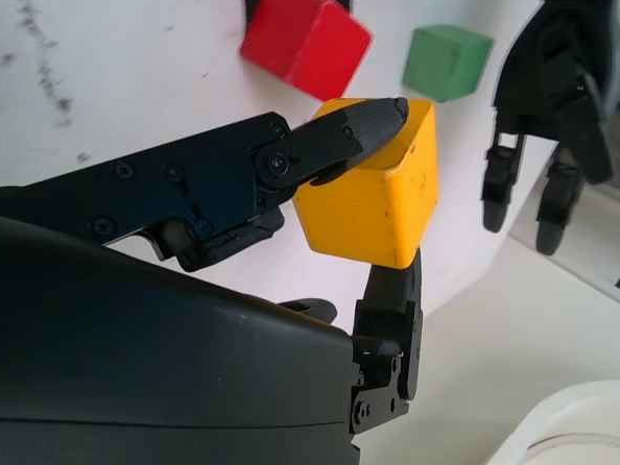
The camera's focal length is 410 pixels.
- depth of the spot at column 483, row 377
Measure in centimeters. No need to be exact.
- Approx. 101 cm
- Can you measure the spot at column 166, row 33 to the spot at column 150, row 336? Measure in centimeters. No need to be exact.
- Approx. 20 cm
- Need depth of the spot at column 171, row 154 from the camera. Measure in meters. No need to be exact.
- Approx. 0.08 m
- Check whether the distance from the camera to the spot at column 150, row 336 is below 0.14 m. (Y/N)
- Y
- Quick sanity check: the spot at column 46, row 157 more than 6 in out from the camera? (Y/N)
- Y
